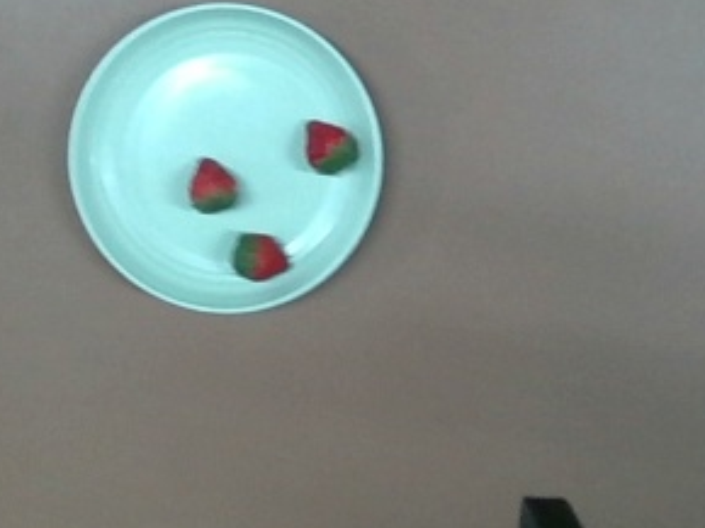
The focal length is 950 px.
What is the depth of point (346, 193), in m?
0.618
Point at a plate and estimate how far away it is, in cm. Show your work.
Location: (164, 125)
Edge pixels: (66, 158), (385, 158)
Size in pixels = 385 − 66 = 319 px
Real size ≈ 20.3 cm
Distance = focal length × real size ÷ size in pixels = 950 × 20.3 ÷ 319 = 60.5 cm
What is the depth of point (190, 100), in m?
0.616
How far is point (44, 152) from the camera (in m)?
0.624
